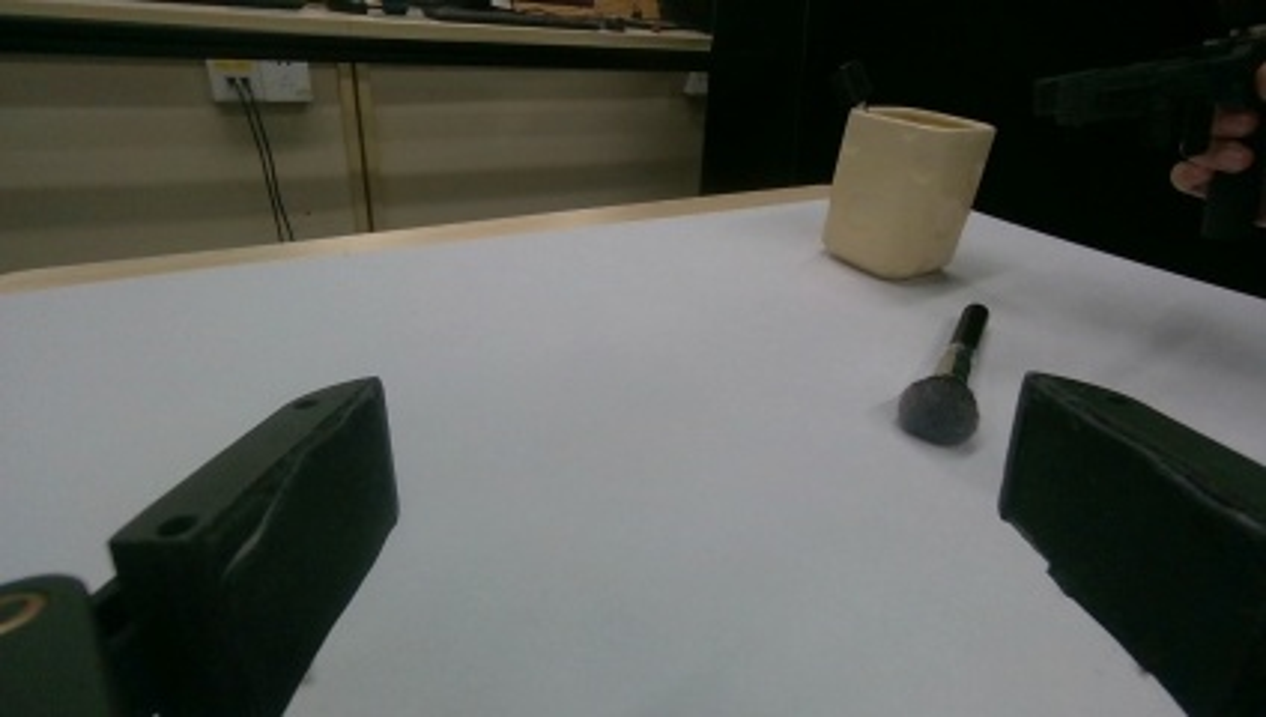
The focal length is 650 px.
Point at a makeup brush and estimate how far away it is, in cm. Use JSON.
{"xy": [939, 413], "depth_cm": 29.1}
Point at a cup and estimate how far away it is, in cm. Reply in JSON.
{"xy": [912, 159], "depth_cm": 42.7}
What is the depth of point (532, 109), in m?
1.600
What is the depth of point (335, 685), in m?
0.173
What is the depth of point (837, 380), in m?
0.340
